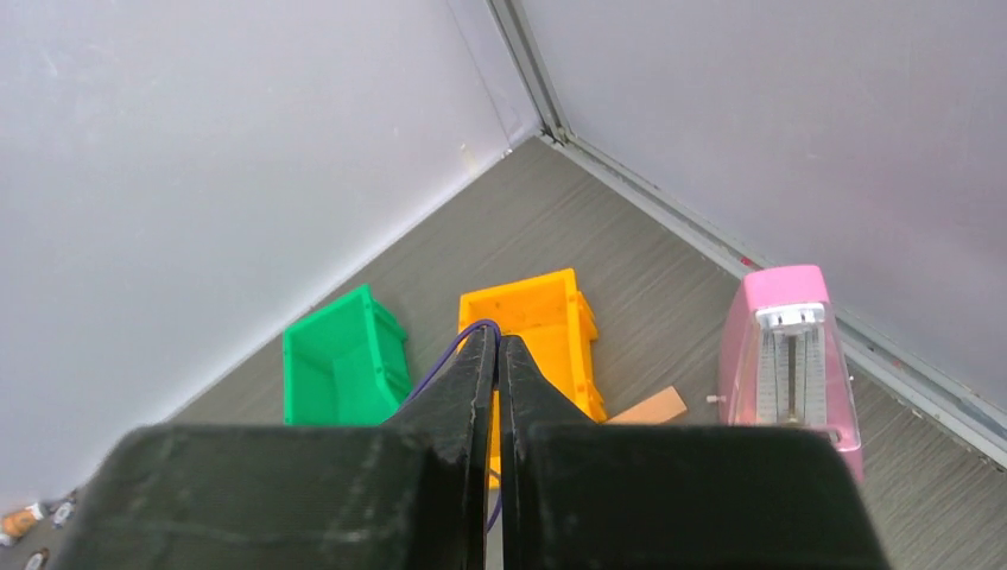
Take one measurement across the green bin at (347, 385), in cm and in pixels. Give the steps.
True size ~ 13.4 cm
Opposite edges: (284, 355), (404, 353)
Size in pixels = sqrt((404 - 284)**2 + (355 - 353)**2) = 120 px
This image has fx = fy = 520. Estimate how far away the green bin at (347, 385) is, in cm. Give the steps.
Distance from the camera = focal length * true size / size in pixels = 520 * 13.4 / 120 = 58.1 cm
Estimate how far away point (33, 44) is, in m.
0.46
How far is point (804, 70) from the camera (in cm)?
33.7
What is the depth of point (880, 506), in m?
0.36
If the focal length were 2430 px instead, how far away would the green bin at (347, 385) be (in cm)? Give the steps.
Distance from the camera = focal length * true size / size in pixels = 2430 * 13.4 / 120 = 271.4 cm
